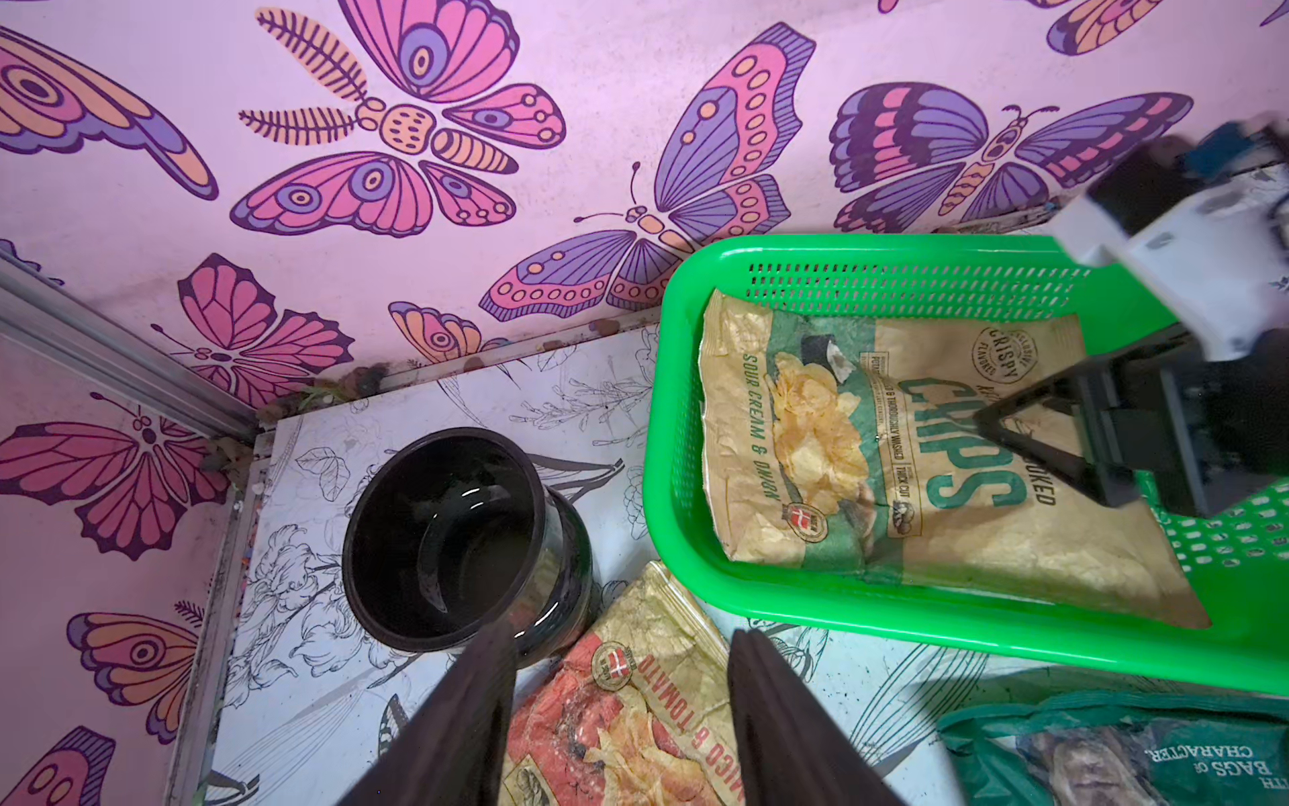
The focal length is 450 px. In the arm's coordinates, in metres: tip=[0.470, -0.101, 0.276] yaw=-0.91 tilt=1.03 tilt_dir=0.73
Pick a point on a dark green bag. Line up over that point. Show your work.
Dark green bag: pixel (1094, 748)
Spot straight below the gripper: (667, 681)
Gap right in the image ≈ 0.250 m
Gap up in the image ≈ -0.032 m
Image right, in the arm's axes = (cos(yaw), sin(yaw)) = (cos(-0.91), sin(-0.91)) = (0.614, -0.790)
Image up, in the arm's axes = (-sin(yaw), cos(yaw)) = (0.790, 0.614)
Move = gap right × image right + gap up × image up = 0.250 × (0.614, -0.790) + (-0.032) × (0.790, 0.614) = (0.128, -0.217) m
Target = tip + move = (0.470, -0.101) + (0.128, -0.217) = (0.598, -0.318) m
Distance to move = √(0.128² + (-0.217)²) = 0.252 m
Lined up to begin with (within 0.02 m)? 0.252 ≥ 0.02, so no
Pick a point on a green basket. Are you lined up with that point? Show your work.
Green basket: pixel (1004, 278)
Spot straight below the gripper: (667, 681)
Gap right in the image ≈ 0.262 m
Gap up in the image ≈ 0.236 m
Image right, in the arm's axes = (cos(yaw), sin(yaw)) = (cos(-0.91), sin(-0.91)) = (0.614, -0.790)
Image up, in the arm's axes = (-sin(yaw), cos(yaw)) = (0.790, 0.614)
Move = gap right × image right + gap up × image up = 0.262 × (0.614, -0.790) + 0.236 × (0.790, 0.614) = (0.347, -0.062) m
Target = tip + move = (0.470, -0.101) + (0.347, -0.062) = (0.817, -0.163) m
Distance to move = √(0.347² + (-0.062)²) = 0.352 m
Lined up (within 0.02 m)? 0.352 ≥ 0.02, so no
